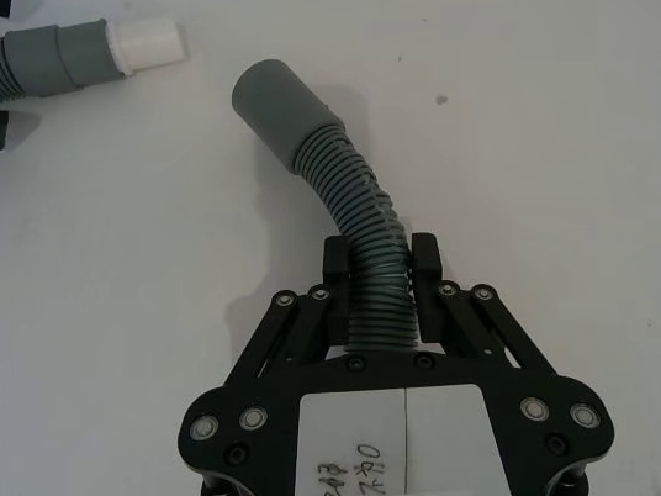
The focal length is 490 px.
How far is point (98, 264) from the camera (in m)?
0.166
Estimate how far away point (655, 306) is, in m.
0.166
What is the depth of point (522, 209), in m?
0.178
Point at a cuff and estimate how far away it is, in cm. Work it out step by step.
Location: (276, 105)
Endpoints: (257, 134), (308, 88)
Span in pixels = √((308 - 257)² + (134 - 88)²) = 69 px
Real span ≈ 2.5 cm
Distance from the camera = focal length · real span / span in pixels = 490 · 2.5 / 69 = 17.8 cm
